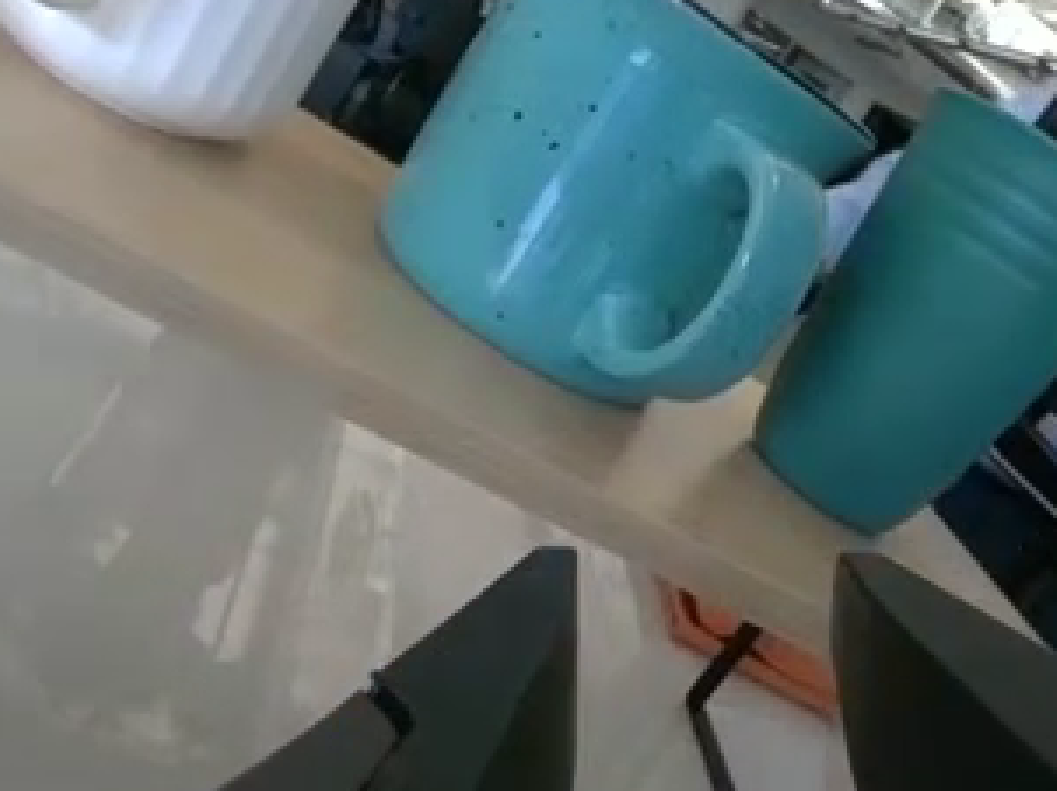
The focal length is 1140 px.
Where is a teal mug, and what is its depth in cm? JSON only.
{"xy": [603, 218], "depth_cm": 28.1}
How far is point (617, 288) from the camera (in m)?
0.289
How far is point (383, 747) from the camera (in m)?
0.067
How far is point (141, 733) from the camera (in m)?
0.320
